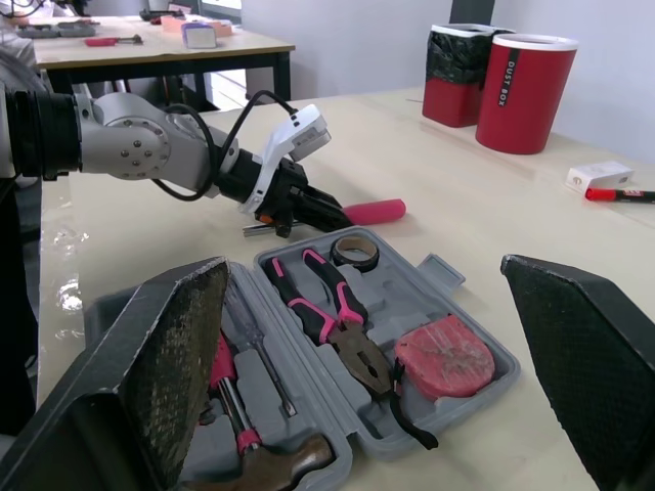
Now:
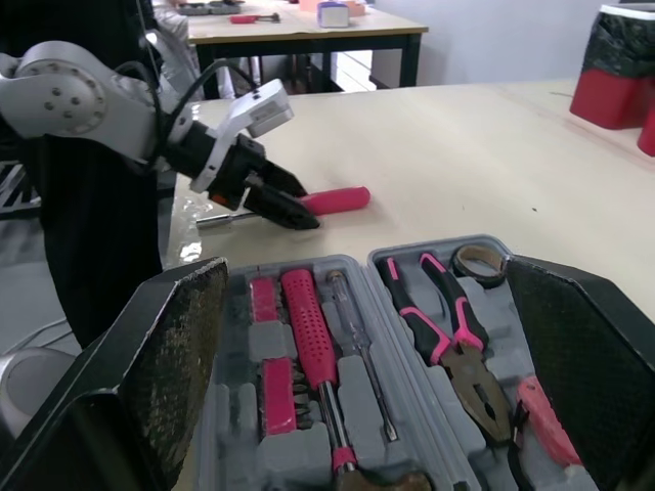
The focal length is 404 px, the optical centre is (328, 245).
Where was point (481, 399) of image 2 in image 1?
[364, 363]
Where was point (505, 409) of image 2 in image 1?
[385, 368]
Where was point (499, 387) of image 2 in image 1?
[380, 351]
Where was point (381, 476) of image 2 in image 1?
[284, 447]
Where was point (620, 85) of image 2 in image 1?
[456, 90]
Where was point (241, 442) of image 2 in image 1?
hidden
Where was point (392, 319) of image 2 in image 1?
[281, 312]
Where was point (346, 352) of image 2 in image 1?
[241, 348]
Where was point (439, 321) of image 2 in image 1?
[324, 306]
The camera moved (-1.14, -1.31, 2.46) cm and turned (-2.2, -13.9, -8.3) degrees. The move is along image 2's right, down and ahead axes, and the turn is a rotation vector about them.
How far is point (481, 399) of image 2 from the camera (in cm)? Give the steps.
In image 1: (364, 363)
Lens distortion: small
Without the rotation = (364, 363) rotated by (2.2, 13.9, 8.3) degrees = (448, 363)
Disparity in y = 363 - 399 = -36 px
Pixels from centre = 363 - 245 = 118 px
Depth = (focal length * move down - pixels from centre * move ahead) / disparity = (404 * (-1.31) - 118 * 2.46) / (-36) = (-529.24 - 290.28) / (-36) = -819.52 / (-36) = 22.8 cm
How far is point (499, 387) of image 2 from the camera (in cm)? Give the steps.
In image 1: (380, 351)
Lens distortion: small
Without the rotation = (380, 351) rotated by (2.2, 13.9, 8.3) degrees = (467, 354)
Disparity in y = 354 - 387 = -33 px
Pixels from centre = 354 - 245 = 109 px
Depth = (focal length * move down - pixels from centre * move ahead) / disparity = (404 * (-1.31) - 109 * 2.46) / (-33) = (-529.24 - 268.14) / (-33) = -797.38 / (-33) = 24.2 cm
